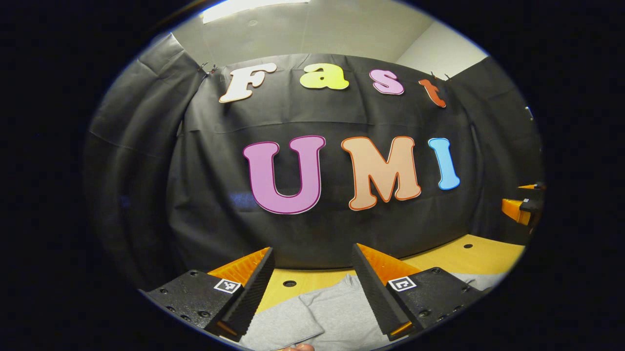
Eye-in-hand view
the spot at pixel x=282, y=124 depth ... 23.0 inches
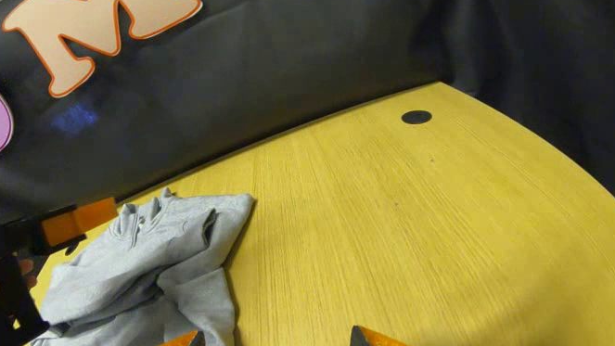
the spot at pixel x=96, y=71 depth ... 18.6 inches
